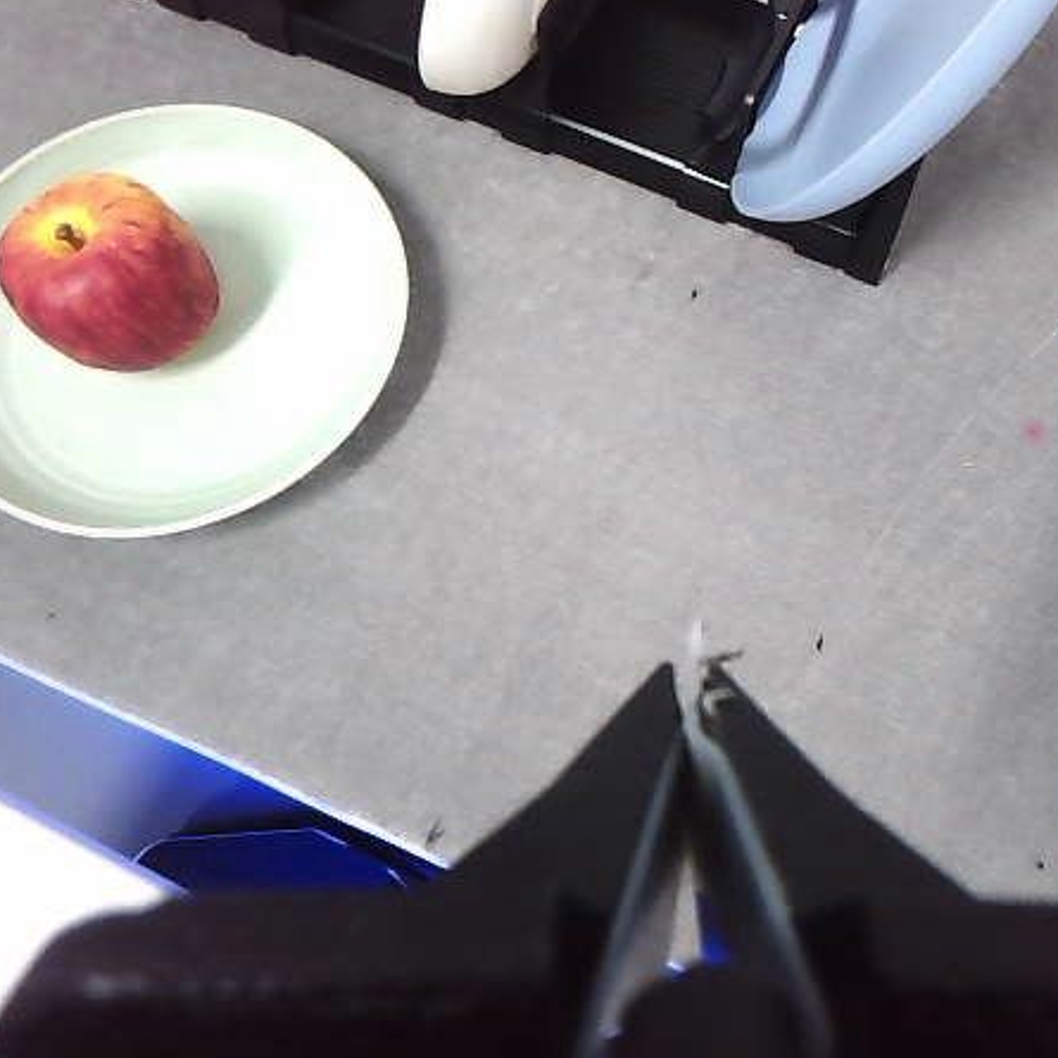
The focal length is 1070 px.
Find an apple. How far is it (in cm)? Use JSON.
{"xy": [110, 272], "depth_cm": 39.8}
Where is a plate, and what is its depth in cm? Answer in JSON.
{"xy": [272, 372], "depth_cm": 45.5}
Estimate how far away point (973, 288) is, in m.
0.483
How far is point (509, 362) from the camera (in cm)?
46.5
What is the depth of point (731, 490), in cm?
44.8
